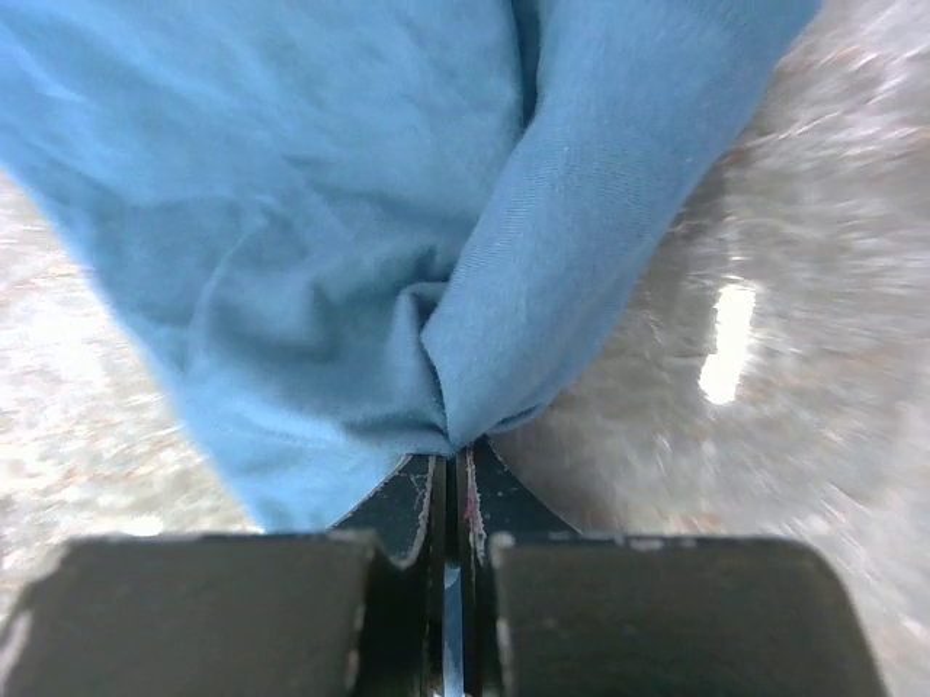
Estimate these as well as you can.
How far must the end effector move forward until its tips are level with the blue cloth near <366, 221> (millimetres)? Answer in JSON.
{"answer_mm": 60}
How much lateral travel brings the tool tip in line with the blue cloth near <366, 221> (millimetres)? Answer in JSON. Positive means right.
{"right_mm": -27}
